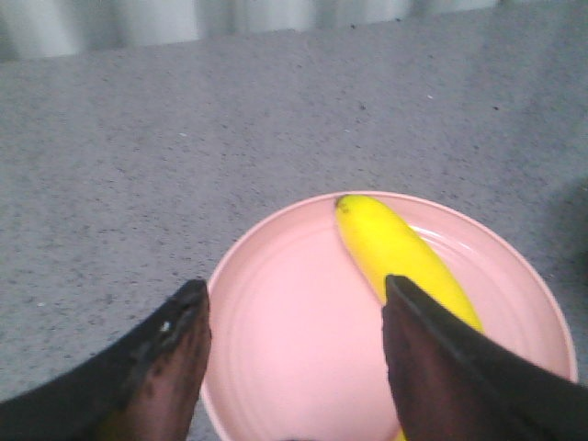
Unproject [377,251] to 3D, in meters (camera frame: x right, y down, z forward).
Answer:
(0.049, 0.029, 0.271)

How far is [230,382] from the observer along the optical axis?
23.9 cm

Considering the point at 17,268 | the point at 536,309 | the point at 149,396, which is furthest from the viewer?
the point at 17,268

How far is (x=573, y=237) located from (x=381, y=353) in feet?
0.589

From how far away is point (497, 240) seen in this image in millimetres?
289

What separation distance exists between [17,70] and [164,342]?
20.96 inches

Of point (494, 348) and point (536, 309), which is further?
point (536, 309)

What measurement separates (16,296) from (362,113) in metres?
0.326

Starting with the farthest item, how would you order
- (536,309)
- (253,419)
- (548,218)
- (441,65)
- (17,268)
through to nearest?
(441,65)
(548,218)
(17,268)
(536,309)
(253,419)

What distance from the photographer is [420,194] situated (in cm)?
36.5

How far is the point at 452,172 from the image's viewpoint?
0.386m

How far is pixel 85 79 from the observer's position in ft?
1.597

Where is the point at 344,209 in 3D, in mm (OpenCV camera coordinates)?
(33, 5, 301)

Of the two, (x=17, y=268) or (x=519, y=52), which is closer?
(x=17, y=268)

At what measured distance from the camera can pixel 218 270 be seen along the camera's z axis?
0.277 meters

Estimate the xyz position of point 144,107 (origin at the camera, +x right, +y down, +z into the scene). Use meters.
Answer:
(-0.148, -0.093, 0.450)

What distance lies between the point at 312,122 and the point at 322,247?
0.533 feet

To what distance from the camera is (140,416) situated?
0.208 ft

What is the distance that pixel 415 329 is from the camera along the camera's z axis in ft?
0.297

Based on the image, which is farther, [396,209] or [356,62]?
[356,62]

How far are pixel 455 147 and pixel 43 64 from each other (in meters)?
0.448

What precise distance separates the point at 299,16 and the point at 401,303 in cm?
54.8

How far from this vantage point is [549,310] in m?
0.254
